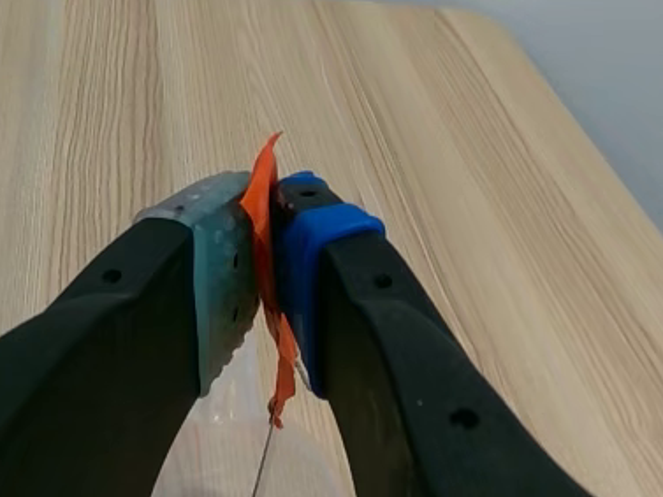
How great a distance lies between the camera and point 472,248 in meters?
0.511

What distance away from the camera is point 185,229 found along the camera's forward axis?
3.96 inches

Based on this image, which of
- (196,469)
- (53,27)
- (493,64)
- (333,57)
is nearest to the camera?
(196,469)

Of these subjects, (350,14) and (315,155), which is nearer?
(315,155)

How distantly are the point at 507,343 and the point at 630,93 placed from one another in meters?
0.452

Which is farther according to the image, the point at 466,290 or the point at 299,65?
the point at 299,65

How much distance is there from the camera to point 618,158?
82.7 cm

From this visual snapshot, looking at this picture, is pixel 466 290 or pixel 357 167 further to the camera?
pixel 357 167

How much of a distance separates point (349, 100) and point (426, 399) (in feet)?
1.810

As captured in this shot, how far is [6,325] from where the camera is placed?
390 mm

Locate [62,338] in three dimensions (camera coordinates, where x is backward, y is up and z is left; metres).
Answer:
(-0.075, -0.010, 0.029)

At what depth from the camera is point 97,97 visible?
53.2cm

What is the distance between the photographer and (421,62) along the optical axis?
26.45 inches

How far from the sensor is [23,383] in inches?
2.69

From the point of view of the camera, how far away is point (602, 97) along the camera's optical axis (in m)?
0.784

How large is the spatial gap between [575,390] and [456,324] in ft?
0.279

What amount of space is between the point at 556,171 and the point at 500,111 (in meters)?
0.084

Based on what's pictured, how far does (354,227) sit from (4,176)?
42.4cm

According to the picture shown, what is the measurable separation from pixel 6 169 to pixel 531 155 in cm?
42.4

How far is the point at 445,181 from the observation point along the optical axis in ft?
1.825

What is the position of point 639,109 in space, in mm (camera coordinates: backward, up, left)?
(-778, 160, -355)

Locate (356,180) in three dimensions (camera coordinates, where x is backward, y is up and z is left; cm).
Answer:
(-53.3, 5.4, -1.9)

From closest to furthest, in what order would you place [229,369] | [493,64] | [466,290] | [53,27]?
[229,369] → [466,290] → [53,27] → [493,64]
